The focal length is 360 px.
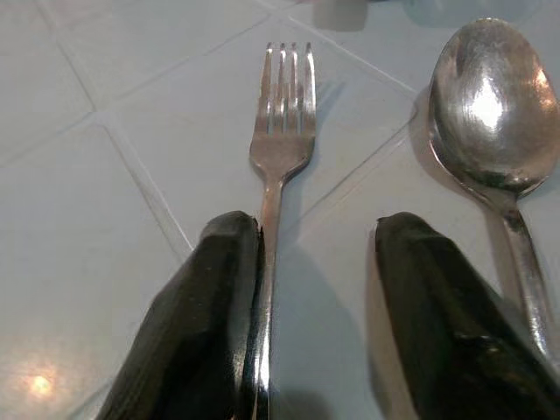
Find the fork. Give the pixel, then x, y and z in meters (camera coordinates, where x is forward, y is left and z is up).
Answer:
(282, 132), at (0.127, -0.001, 0.025)

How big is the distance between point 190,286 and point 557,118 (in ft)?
0.38

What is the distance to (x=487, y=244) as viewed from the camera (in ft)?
0.33

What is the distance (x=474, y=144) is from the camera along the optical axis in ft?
0.36

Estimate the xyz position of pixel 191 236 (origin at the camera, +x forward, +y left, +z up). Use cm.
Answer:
(10.6, 2.6, -1.1)

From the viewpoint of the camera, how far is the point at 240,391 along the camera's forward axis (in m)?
0.07

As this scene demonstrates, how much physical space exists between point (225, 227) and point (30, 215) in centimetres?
7.6

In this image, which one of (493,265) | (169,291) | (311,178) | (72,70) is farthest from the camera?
(72,70)

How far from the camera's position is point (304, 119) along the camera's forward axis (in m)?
0.13

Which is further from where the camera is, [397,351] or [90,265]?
[90,265]

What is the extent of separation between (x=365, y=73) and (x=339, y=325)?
10.4 centimetres

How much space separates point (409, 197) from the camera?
0.11 metres

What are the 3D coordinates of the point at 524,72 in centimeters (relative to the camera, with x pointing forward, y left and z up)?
(10.9, -7.6, 4.0)

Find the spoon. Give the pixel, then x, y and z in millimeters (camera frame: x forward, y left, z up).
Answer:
(486, 106), at (111, -65, 30)

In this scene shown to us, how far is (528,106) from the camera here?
0.354 feet

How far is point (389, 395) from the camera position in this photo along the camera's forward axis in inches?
3.15

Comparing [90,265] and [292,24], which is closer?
[90,265]

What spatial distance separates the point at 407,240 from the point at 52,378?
9.7cm

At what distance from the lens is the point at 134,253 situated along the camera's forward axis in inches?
4.17
